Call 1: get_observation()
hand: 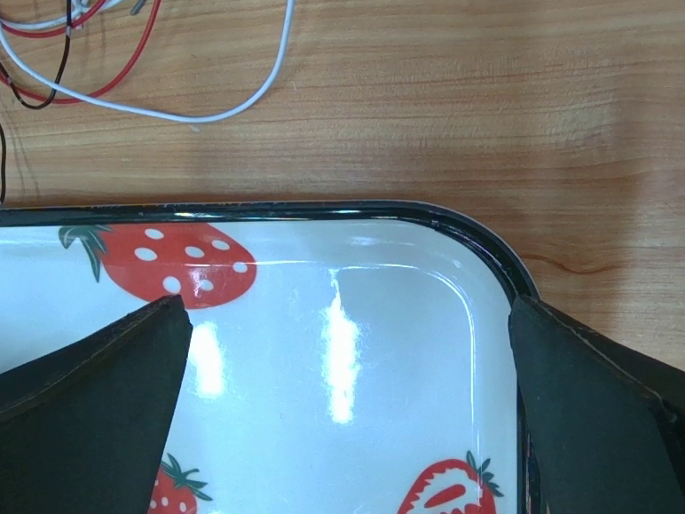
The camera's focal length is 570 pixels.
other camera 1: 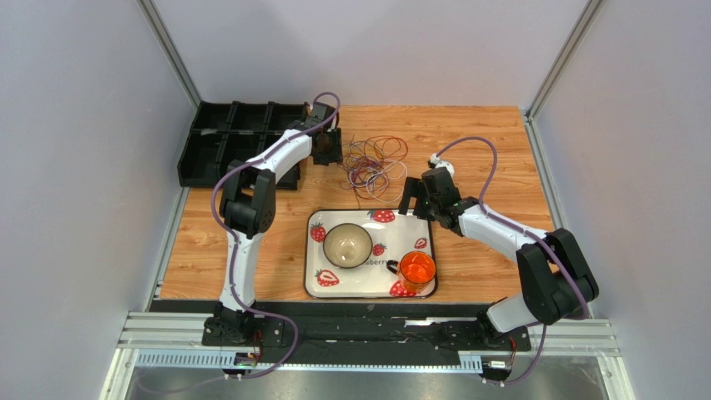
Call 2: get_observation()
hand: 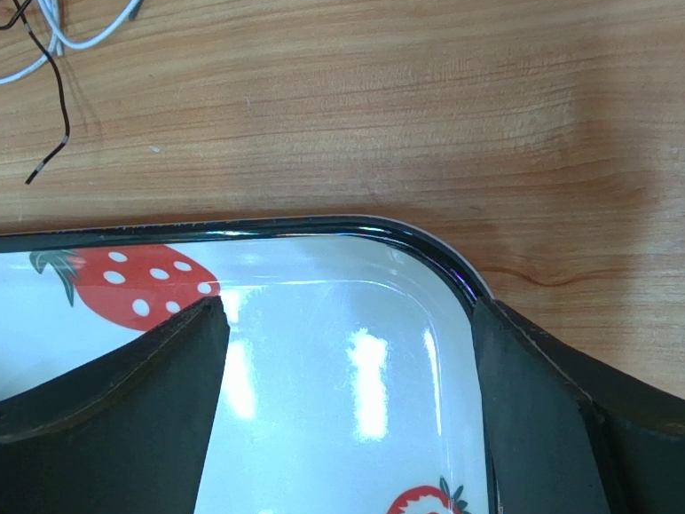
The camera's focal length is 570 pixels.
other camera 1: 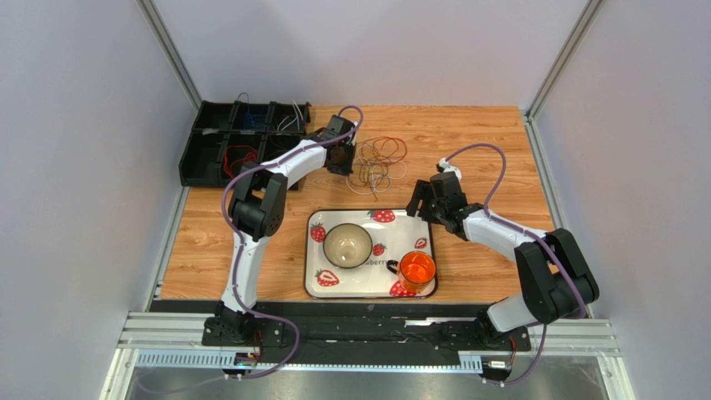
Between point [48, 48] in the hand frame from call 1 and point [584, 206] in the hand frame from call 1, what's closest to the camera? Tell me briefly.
I'd say point [584, 206] in the hand frame from call 1.
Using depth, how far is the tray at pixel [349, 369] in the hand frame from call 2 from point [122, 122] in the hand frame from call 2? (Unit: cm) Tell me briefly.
Just about 12.1 centimeters.
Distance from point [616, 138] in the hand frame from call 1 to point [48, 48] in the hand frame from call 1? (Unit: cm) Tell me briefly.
That's roughly 20.8 centimeters.
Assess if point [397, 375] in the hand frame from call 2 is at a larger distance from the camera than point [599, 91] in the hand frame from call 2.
yes
